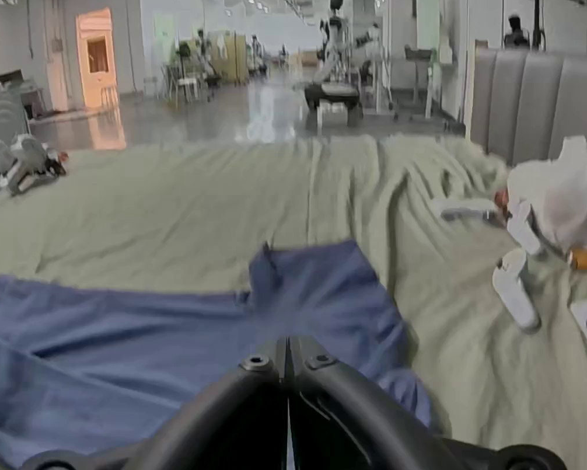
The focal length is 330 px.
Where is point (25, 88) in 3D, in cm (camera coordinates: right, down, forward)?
(-588.3, -299.0, 518.3)

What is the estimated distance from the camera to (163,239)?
580 millimetres

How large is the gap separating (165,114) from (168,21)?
336.0 centimetres

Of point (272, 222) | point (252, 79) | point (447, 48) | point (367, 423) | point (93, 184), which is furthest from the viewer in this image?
point (252, 79)

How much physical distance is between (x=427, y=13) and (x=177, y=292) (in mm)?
4345

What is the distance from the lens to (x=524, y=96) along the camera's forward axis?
2.240 ft

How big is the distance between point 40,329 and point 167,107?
5.808 m

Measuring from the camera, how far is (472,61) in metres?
0.941

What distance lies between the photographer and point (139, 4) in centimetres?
537.5

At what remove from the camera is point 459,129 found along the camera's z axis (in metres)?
3.151

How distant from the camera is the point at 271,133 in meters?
3.349

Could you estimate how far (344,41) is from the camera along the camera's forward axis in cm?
357.1

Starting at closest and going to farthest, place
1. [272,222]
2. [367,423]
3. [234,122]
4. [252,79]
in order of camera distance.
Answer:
[367,423], [272,222], [234,122], [252,79]

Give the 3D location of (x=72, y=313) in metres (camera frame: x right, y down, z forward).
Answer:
(-0.310, 0.118, 0.396)

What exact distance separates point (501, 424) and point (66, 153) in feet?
5.083

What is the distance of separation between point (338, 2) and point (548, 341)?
4301mm

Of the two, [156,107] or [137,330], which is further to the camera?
[156,107]

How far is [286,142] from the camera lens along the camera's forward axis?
110.3 cm

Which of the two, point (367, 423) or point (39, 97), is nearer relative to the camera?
point (367, 423)

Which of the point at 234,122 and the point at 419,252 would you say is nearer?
the point at 419,252

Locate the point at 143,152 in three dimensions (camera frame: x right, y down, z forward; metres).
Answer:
(-0.539, -0.285, 1.087)

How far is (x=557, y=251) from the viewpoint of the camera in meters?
0.479

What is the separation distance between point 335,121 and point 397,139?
251.7cm
